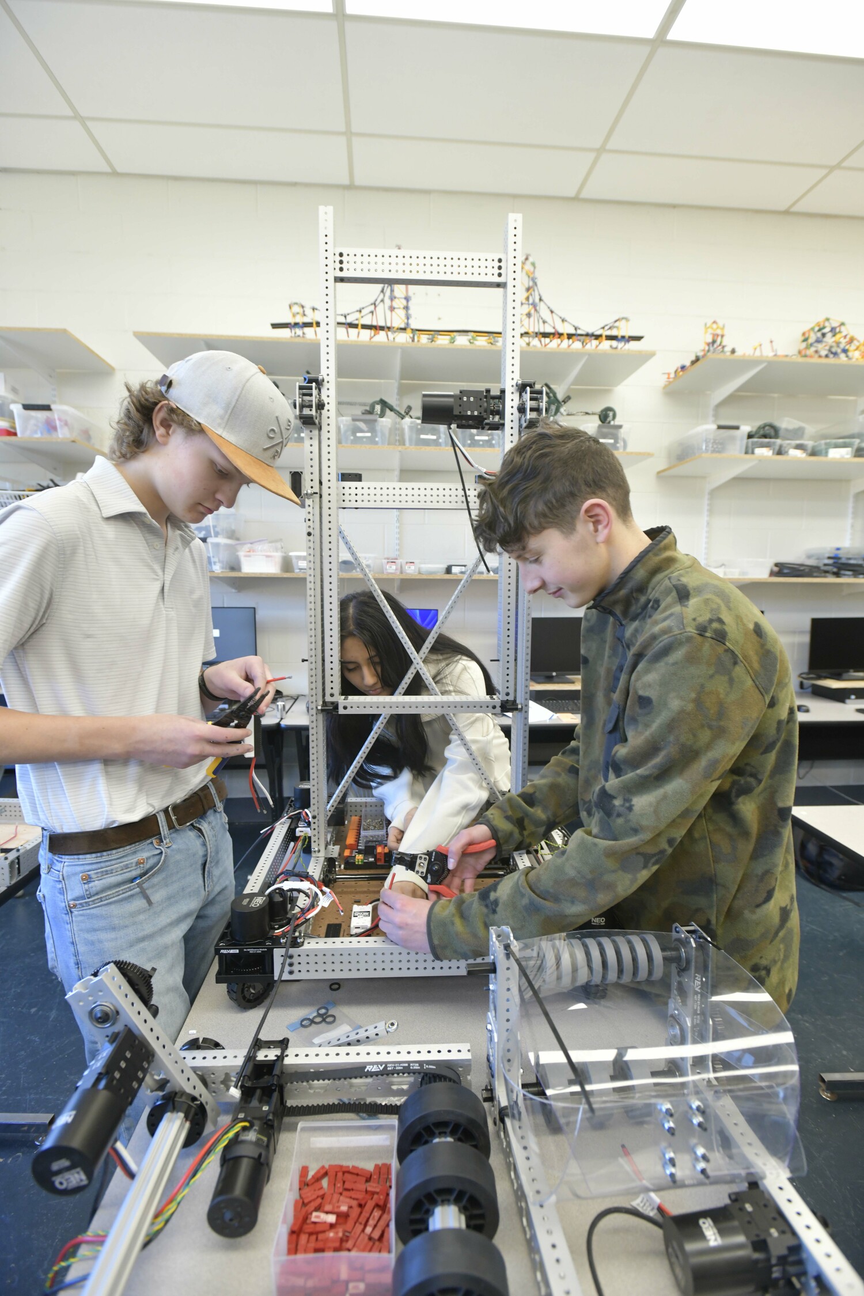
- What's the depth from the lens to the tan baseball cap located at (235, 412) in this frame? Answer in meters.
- 0.886 m.
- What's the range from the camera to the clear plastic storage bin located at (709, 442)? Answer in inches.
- 98.2 in.
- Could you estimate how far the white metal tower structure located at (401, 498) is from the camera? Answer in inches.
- 45.5 in.
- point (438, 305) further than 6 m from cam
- No.
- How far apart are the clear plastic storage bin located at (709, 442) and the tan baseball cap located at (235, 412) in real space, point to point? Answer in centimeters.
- 208.5 cm.
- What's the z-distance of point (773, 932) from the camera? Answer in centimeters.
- 84.2 cm.
